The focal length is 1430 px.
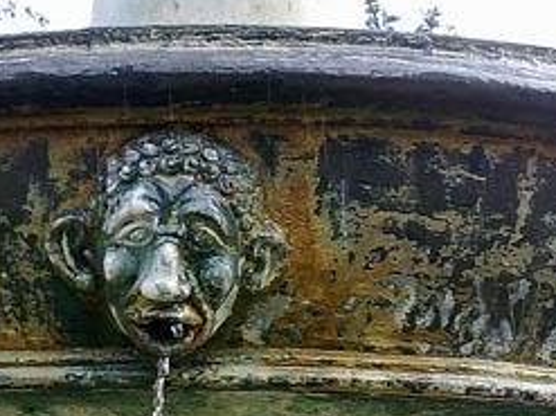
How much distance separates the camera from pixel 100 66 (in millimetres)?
1823

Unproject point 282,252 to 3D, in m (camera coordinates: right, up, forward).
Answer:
(0.01, -0.06, 1.89)

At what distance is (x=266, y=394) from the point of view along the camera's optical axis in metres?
1.94

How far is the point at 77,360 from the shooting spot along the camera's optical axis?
6.36 ft

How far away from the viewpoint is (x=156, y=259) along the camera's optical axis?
5.88 ft

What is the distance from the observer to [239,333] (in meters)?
1.91

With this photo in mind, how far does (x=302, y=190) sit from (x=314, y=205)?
3 cm

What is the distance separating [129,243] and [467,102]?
1.54ft

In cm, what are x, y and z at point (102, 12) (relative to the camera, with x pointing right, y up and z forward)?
(-41, 45, 333)

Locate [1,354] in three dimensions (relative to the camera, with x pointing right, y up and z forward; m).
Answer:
(-0.39, -0.20, 1.97)

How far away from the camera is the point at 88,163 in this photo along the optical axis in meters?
1.88

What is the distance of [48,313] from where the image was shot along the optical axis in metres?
1.94

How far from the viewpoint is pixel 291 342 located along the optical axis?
1933mm

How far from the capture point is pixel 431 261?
1.94m

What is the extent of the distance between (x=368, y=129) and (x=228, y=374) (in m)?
0.37

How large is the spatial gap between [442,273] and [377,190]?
15 centimetres

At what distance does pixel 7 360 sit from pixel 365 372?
1.62 ft

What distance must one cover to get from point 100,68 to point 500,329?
0.67 meters
